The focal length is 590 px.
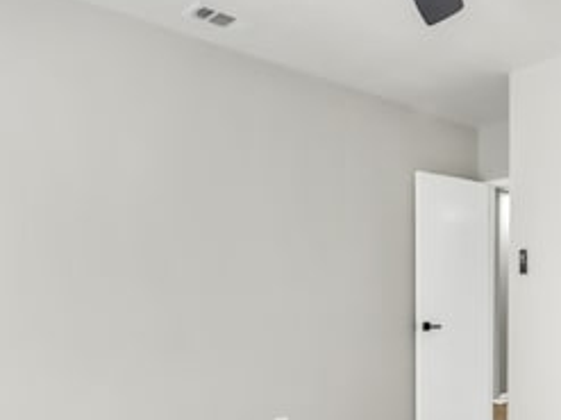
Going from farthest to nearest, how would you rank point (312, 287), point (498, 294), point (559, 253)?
1. point (498, 294)
2. point (312, 287)
3. point (559, 253)

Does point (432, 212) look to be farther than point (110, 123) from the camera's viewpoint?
Yes

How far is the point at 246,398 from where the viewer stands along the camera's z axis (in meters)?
3.47

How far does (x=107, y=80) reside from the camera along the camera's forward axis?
3.31 meters

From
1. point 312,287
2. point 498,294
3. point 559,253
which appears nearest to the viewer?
point 559,253

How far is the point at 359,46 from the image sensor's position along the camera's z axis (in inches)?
134

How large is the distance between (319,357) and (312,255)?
25.8 inches

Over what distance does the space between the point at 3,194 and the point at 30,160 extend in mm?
194

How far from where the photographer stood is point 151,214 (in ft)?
10.9

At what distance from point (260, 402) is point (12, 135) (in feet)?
5.96

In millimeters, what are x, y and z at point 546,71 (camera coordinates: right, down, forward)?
(1563, -820, 3308)

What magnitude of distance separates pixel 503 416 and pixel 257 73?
138 inches

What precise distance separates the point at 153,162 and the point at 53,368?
111 centimetres

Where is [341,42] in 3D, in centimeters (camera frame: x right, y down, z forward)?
(38, -90, 338)

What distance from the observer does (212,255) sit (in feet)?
11.4

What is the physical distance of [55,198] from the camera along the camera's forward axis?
10.2 feet

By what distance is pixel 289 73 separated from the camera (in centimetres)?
385

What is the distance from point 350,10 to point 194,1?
733 mm

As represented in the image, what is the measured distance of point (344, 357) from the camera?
3843 mm

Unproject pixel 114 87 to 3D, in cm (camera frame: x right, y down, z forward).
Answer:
(-74, -57, 333)

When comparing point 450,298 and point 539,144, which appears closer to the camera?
point 539,144

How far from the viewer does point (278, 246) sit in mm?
3678

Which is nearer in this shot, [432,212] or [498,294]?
[432,212]
